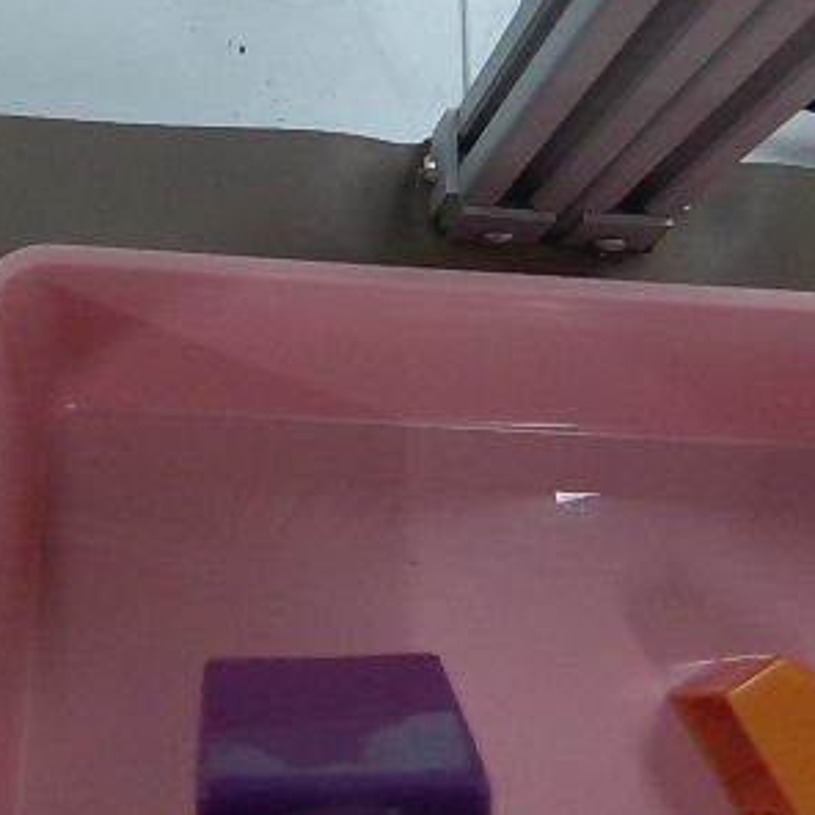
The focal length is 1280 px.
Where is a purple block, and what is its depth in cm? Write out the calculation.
Position in the image: (342, 780)
Edges: (199, 773), (483, 773)
Size in pixels = 483 − 199 = 284 px
Physical size ≈ 3.2 cm
Distance from the camera = focal length × physical size ÷ size in pixels = 1280 × 3.2 ÷ 284 = 14.4 cm
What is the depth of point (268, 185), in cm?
36.8
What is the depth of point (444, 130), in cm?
35.9
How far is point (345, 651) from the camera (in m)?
0.327
